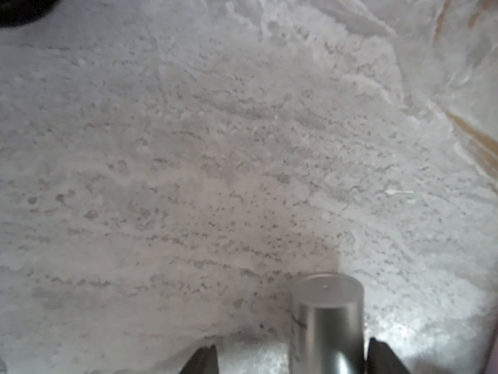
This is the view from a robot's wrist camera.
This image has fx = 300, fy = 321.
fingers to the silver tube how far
1.7 cm
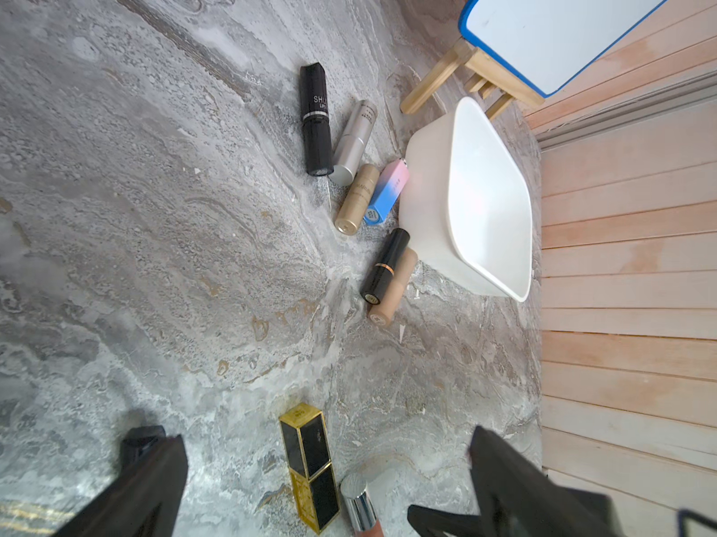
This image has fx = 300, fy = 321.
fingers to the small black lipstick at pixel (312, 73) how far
23.3 cm
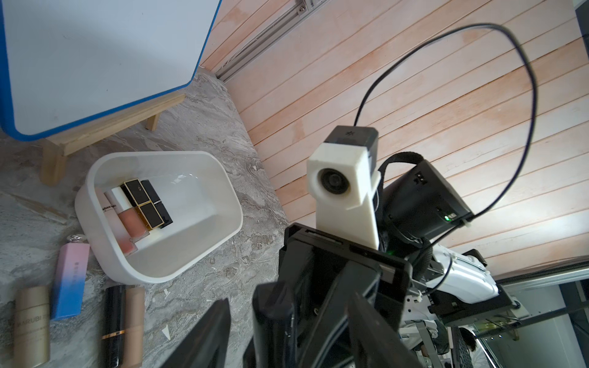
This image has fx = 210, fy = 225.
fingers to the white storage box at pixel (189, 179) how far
38.0 cm
